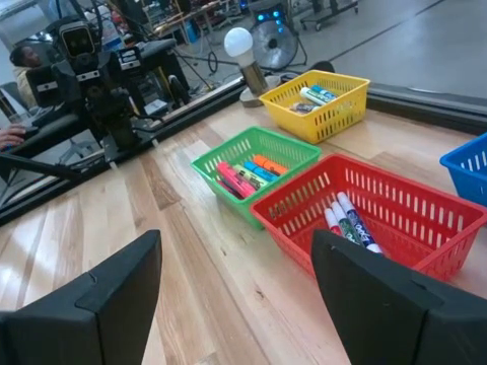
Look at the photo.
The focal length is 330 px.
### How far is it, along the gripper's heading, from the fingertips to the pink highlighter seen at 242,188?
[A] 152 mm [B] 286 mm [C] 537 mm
[B]

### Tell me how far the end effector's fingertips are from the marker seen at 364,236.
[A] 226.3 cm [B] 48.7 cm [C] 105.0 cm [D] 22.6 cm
[D]

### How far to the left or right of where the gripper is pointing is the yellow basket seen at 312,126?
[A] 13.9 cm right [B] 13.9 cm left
[A]

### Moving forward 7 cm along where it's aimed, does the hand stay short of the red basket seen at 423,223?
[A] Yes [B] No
[A]

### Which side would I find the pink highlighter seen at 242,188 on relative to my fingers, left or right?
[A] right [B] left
[A]

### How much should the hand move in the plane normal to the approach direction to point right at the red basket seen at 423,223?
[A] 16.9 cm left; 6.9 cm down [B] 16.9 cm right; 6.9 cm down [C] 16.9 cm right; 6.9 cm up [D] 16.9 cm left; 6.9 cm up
[B]

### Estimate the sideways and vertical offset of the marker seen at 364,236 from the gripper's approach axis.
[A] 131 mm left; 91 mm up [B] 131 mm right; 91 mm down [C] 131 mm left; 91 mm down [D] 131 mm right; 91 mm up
[B]

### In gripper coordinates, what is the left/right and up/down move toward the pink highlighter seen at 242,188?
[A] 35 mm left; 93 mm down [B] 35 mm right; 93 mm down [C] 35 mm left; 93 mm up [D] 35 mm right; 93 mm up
[B]

